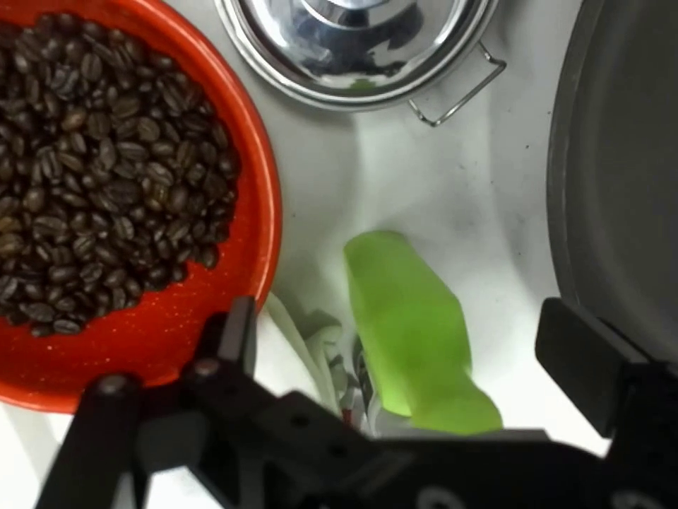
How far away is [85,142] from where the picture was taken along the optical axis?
20.0cm

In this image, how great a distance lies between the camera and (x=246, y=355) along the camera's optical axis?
0.408ft

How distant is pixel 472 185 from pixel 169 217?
5.30 inches

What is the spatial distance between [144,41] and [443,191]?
0.452 ft

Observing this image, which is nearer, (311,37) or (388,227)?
(311,37)

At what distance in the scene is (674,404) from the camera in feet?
0.350

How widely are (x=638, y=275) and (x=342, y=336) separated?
0.453 feet

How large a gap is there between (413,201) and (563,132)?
3.04 inches

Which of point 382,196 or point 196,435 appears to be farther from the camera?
point 382,196

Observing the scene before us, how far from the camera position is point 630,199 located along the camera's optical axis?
23.8cm

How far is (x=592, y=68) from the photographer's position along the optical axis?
8.28 inches

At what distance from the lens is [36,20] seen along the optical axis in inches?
7.15

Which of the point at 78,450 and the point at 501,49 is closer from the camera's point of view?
the point at 78,450

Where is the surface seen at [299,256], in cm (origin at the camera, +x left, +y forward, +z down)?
(1.9, 24.2, 0.1)

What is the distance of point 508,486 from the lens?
0.089 m

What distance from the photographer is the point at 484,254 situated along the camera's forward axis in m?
0.247

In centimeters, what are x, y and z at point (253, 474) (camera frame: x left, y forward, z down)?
(1.6, 9.5, 4.1)
